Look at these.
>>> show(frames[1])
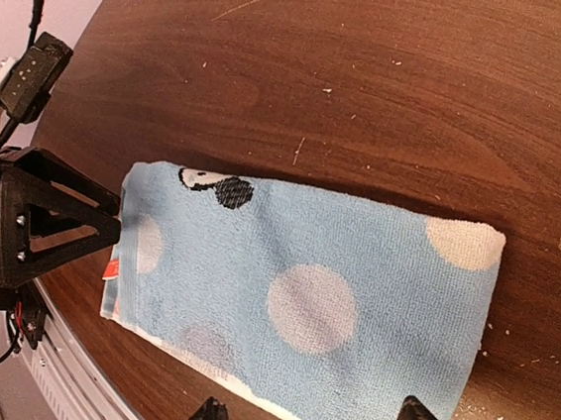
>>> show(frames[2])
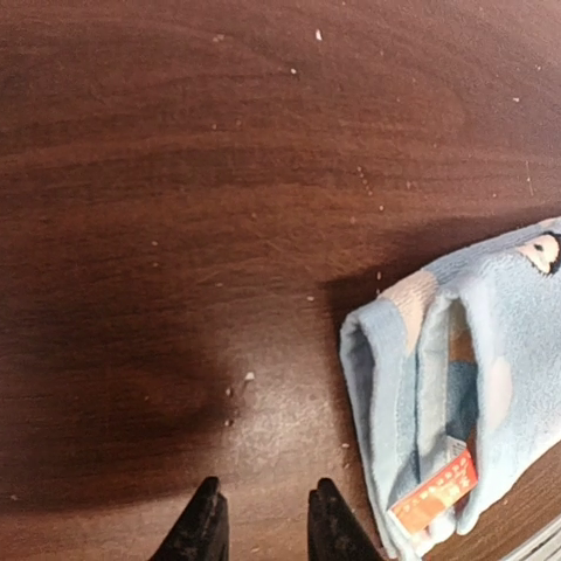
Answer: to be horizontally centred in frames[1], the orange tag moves right.
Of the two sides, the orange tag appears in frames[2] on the right.
